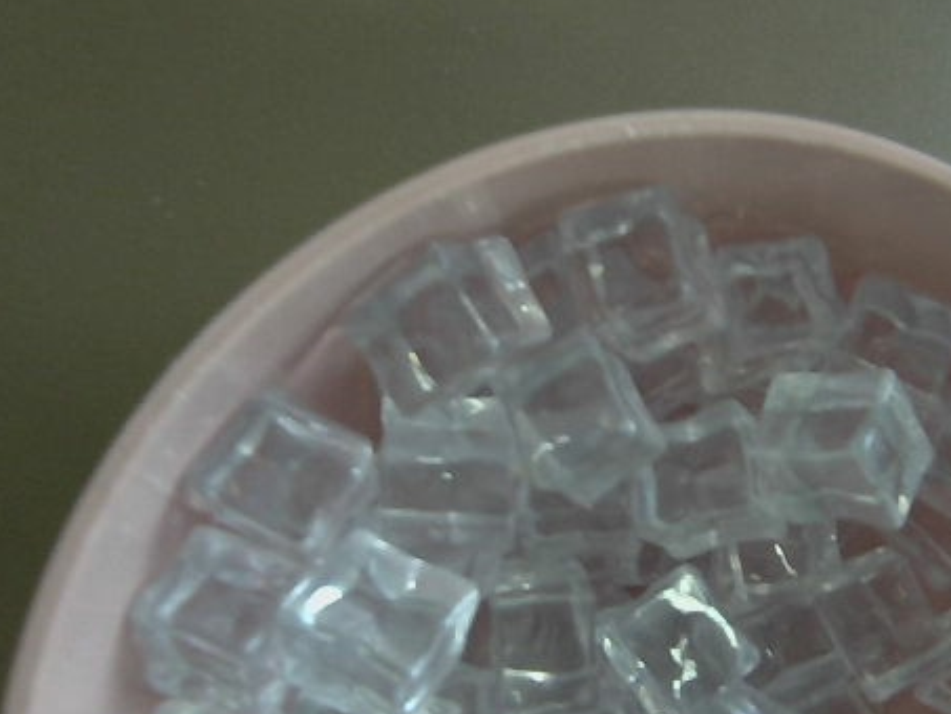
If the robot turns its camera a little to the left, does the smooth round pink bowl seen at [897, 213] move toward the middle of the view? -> No.
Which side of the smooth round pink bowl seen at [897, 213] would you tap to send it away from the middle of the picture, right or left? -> Left.
